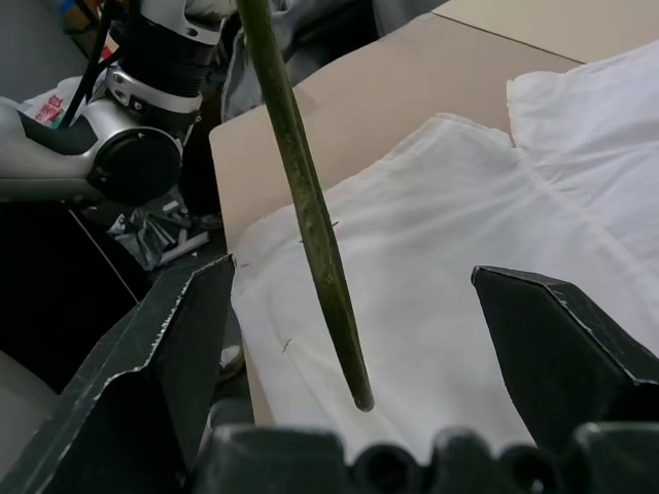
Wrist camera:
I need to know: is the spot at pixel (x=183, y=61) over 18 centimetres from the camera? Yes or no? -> Yes.
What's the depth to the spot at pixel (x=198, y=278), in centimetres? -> 7.7
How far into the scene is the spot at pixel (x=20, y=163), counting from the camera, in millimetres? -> 264
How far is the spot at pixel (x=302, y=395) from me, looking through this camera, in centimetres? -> 26.2
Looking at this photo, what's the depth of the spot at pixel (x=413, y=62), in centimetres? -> 54.9
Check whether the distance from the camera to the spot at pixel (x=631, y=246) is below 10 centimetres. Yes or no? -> No.
